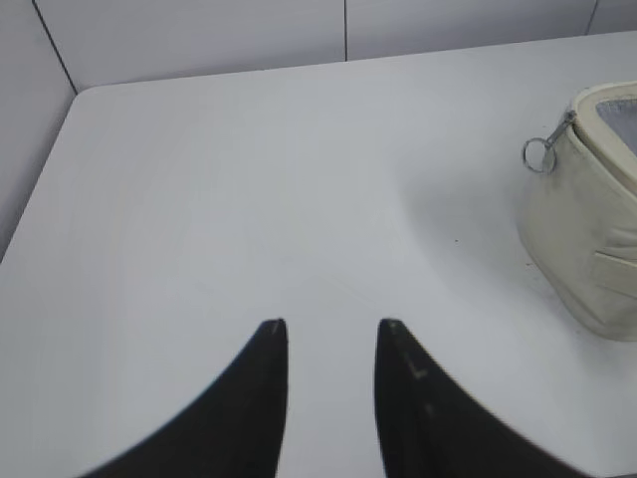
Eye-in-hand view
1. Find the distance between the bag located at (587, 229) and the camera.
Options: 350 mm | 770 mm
350 mm
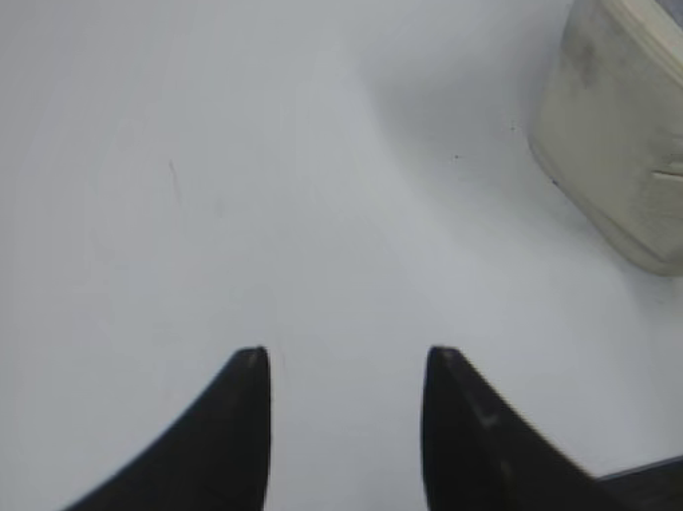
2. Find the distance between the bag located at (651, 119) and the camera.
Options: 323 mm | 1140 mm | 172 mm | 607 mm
323 mm
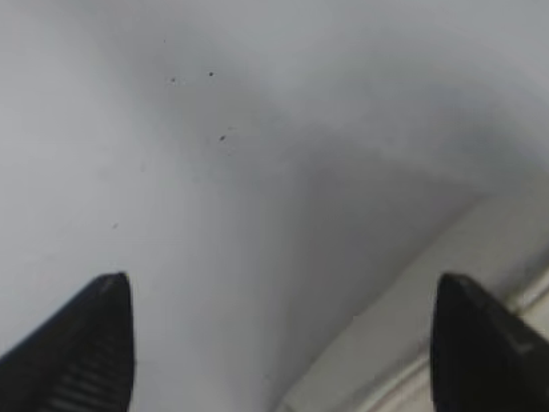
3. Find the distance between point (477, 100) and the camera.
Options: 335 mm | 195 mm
335 mm
